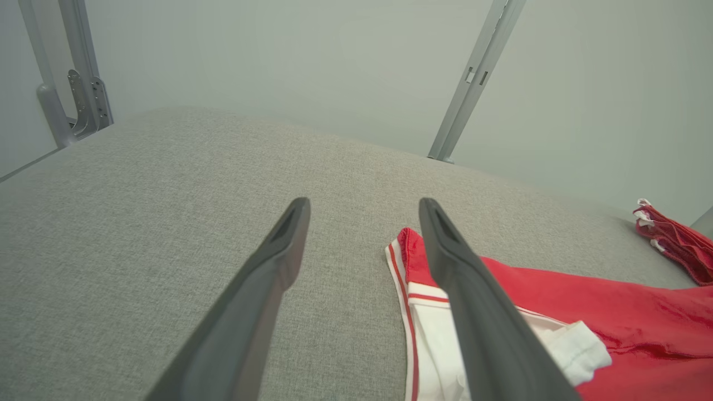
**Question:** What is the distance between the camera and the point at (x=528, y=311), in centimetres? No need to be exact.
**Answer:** around 24 centimetres

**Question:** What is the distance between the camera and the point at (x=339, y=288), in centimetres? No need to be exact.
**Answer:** around 22 centimetres

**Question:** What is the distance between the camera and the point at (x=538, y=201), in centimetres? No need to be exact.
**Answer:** around 43 centimetres

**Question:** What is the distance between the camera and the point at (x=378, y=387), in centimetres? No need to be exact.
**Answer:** around 17 centimetres

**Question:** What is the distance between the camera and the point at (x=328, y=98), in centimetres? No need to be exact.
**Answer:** around 68 centimetres

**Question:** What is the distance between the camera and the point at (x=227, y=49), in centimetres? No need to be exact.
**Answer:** around 62 centimetres

